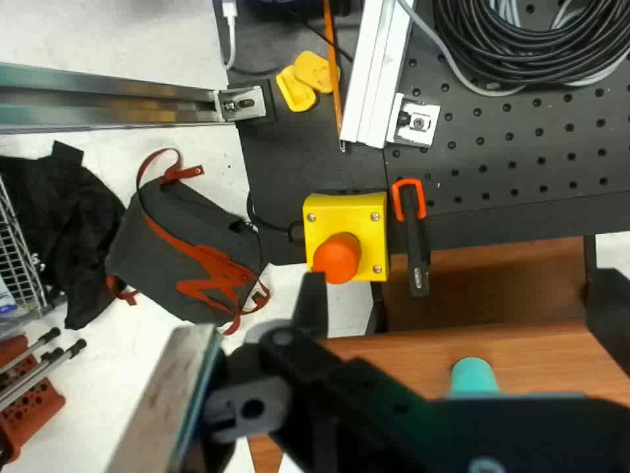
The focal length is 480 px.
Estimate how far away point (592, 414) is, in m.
0.09
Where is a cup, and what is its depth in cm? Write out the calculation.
Pixel: (473, 378)
Edge pixels: (451, 377), (495, 376)
Size in the image = sqrt((495 - 451)^2 + (377 - 376)^2) = 44 px
Actual size ≈ 3.9 cm
Depth = focal length * actual size / size in the image = 480 * 3.9 / 44 = 42.5 cm
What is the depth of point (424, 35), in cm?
41.8
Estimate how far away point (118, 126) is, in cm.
31.0
